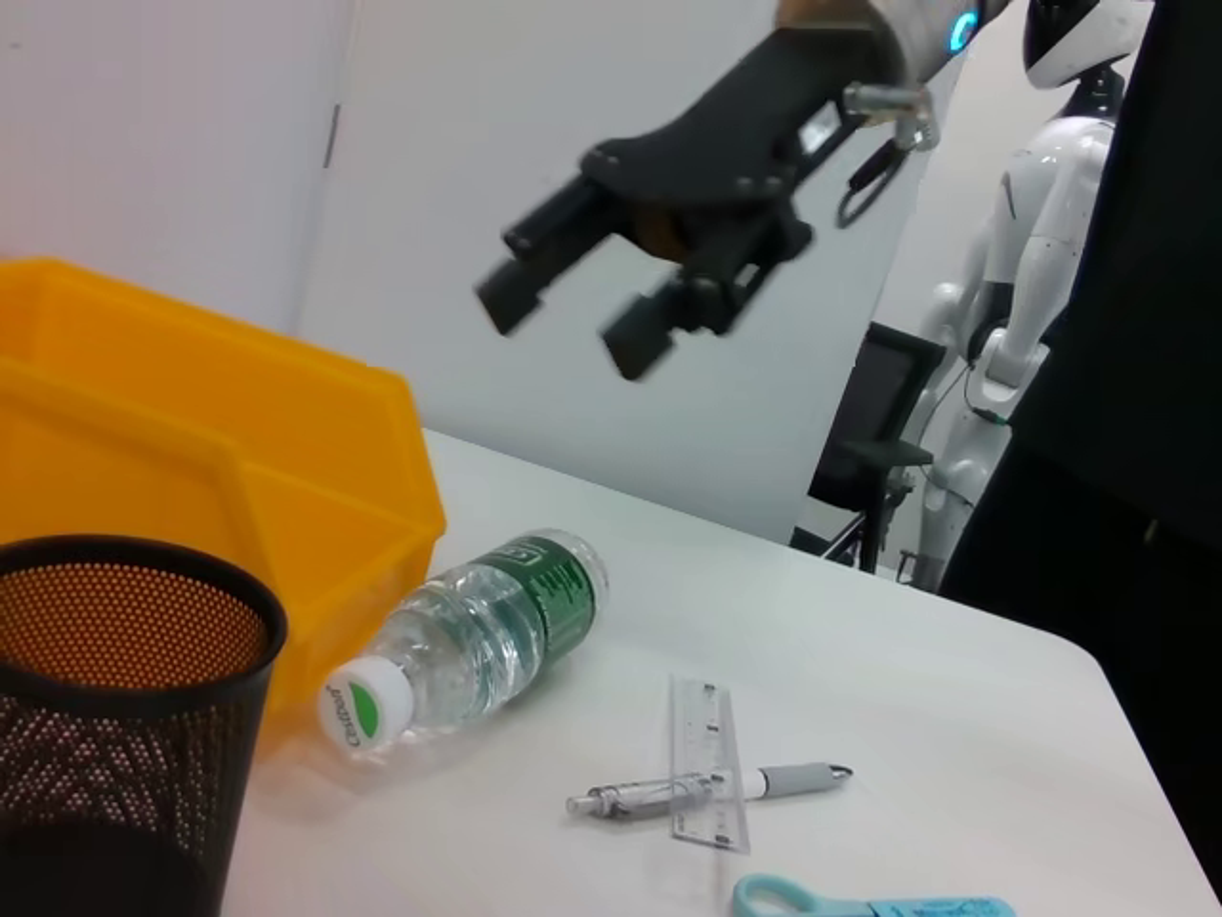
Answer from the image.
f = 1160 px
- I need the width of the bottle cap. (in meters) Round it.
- around 0.03m
